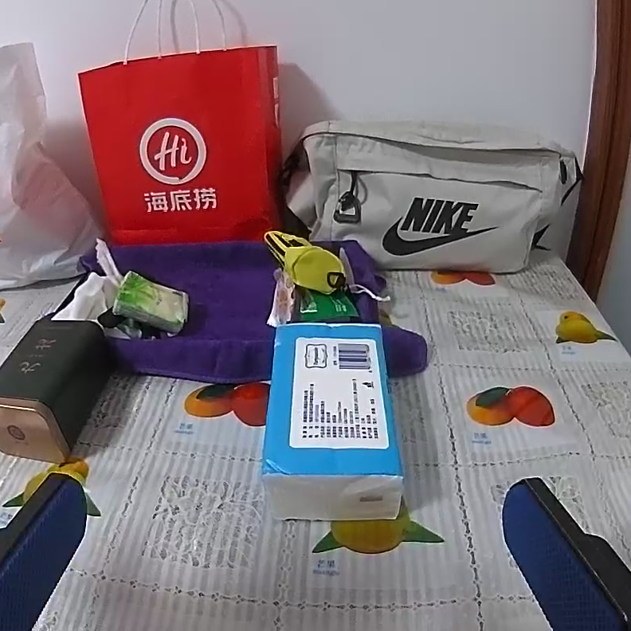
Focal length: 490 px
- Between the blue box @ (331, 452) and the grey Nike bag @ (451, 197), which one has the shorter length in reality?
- the blue box
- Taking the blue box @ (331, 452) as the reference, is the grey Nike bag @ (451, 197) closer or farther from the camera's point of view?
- farther
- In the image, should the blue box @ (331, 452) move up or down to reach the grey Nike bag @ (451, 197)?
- up
